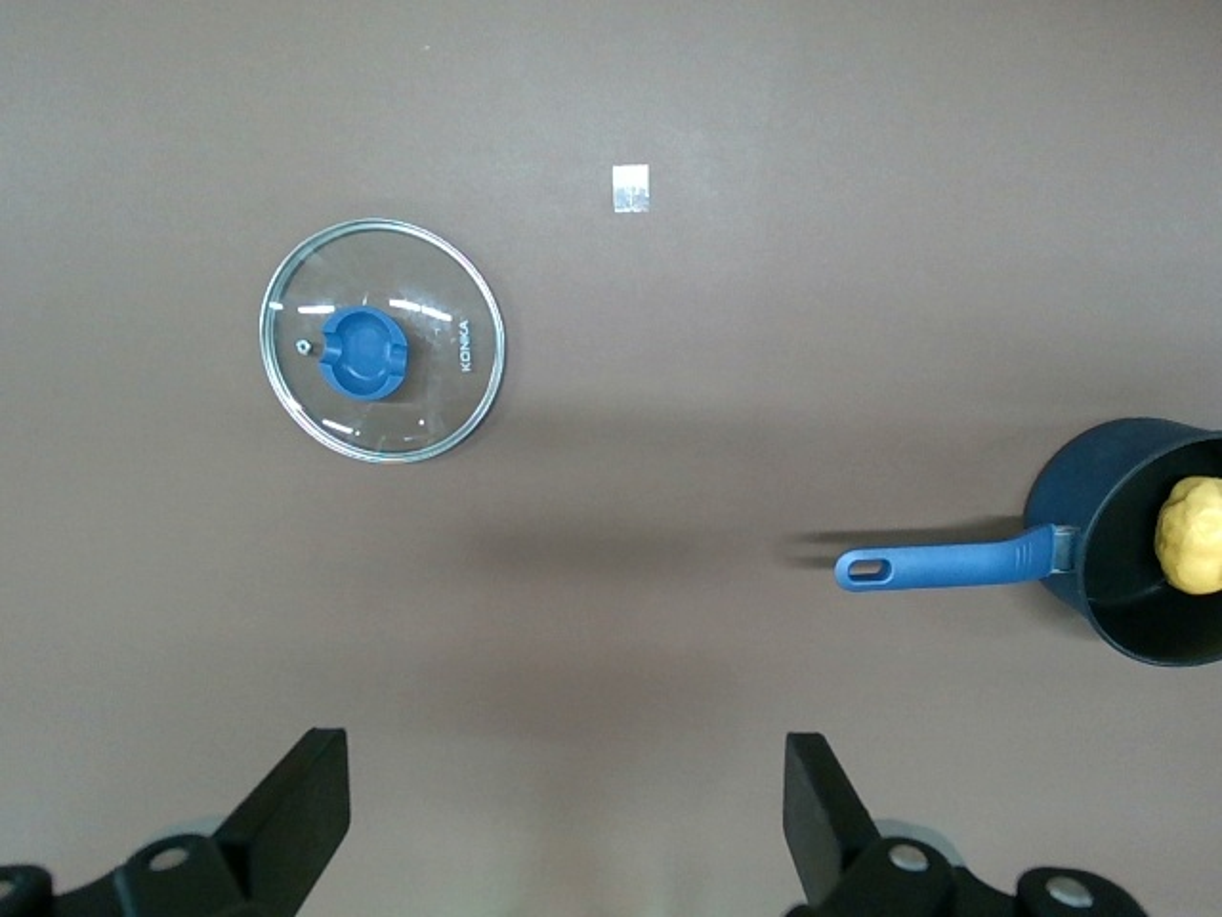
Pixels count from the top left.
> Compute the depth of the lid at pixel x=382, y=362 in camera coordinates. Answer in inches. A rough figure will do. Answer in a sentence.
The lid at pixel x=382, y=362 is at a depth of 19in.
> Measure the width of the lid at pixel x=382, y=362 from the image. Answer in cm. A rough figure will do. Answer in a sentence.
To fit around the lid at pixel x=382, y=362, the fingers should spread 17cm.
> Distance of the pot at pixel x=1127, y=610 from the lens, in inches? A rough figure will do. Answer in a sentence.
Relative to the camera, the pot at pixel x=1127, y=610 sits at a depth of 22in.
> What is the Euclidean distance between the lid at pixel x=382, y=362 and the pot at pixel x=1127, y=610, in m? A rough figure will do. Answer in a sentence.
distance from the lid at pixel x=382, y=362 to the pot at pixel x=1127, y=610 is roughly 0.58m
